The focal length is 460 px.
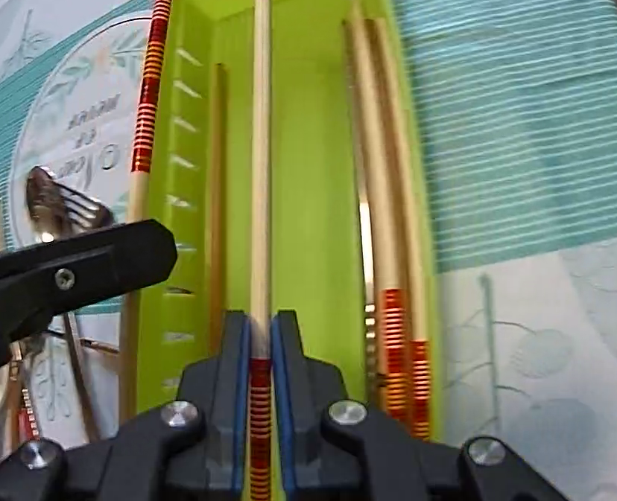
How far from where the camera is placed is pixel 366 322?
180mm

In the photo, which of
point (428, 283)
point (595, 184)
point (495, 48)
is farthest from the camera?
point (495, 48)

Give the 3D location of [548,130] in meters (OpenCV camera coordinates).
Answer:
(0.103, -0.048, 0.169)

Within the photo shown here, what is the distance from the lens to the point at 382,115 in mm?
191

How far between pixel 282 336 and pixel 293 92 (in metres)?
0.143

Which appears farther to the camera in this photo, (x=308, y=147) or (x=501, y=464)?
(x=308, y=147)

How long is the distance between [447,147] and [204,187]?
0.382 feet

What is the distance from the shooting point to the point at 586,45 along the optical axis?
16.5cm

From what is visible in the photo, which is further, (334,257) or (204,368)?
(334,257)

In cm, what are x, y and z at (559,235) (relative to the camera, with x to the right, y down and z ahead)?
(10.0, -0.4, 16.3)

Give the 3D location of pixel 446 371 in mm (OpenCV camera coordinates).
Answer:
(55, 48, 172)

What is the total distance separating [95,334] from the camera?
0.244 metres

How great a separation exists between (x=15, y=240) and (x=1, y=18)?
304mm

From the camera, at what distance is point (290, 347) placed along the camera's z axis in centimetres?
10.6

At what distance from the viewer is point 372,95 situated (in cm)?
19.2

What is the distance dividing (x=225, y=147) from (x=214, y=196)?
0.028 meters

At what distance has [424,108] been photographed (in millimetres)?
192

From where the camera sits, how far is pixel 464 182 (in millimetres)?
181

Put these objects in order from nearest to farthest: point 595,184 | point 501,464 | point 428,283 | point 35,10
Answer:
point 501,464, point 428,283, point 595,184, point 35,10

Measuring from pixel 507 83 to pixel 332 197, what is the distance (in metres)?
0.095

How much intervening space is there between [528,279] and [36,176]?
11.15 inches

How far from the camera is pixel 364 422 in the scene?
81 mm
